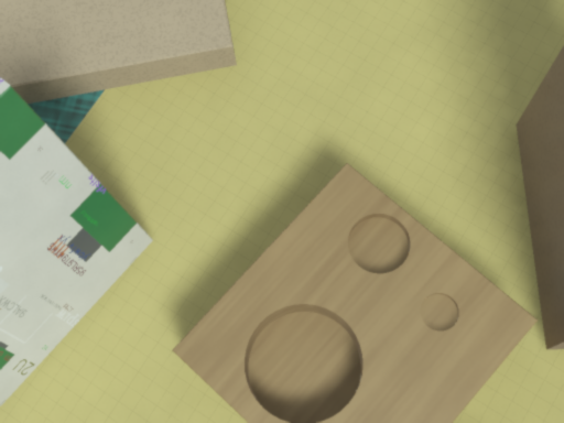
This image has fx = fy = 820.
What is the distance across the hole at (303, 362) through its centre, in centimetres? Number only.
5.1
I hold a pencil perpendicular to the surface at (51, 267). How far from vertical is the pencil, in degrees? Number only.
76
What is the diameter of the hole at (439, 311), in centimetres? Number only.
1.7
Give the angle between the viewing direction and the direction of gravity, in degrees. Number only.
17
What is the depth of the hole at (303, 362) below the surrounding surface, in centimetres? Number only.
2.0
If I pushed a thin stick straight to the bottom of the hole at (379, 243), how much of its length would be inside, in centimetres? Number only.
0.7
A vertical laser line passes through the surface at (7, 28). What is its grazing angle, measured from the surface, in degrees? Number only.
90
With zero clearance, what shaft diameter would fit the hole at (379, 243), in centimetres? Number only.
2.8
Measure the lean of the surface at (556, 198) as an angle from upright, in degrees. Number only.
0
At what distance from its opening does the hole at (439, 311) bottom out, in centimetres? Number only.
0.3
